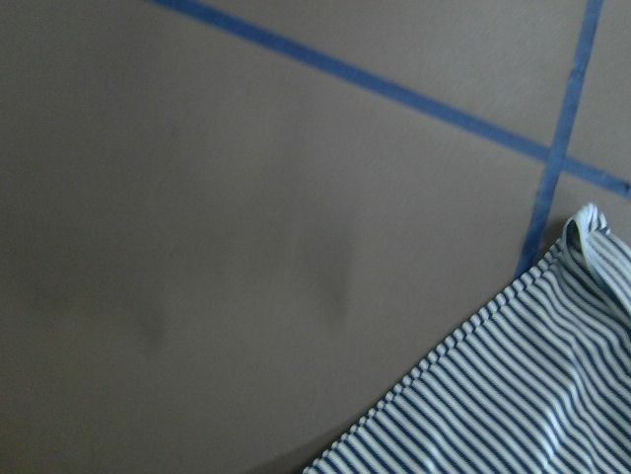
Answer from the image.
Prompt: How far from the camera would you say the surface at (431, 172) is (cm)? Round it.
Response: 25 centimeters.

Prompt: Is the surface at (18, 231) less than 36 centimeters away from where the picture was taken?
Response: Yes.

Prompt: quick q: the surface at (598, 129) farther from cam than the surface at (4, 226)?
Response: Yes.

